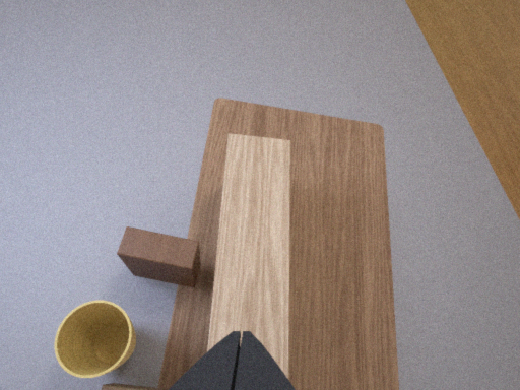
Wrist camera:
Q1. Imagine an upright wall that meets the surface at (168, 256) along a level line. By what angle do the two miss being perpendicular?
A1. 0 deg

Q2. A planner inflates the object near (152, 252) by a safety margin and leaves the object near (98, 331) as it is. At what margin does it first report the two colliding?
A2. 38 millimeters

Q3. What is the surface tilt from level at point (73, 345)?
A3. 83 deg

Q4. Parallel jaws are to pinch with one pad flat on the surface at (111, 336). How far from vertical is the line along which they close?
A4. 0 deg

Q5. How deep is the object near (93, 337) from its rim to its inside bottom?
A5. 73 millimeters

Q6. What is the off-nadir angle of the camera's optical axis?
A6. 26 deg

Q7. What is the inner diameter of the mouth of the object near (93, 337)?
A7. 53 millimeters

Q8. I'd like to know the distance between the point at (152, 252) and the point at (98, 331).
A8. 107 millimeters

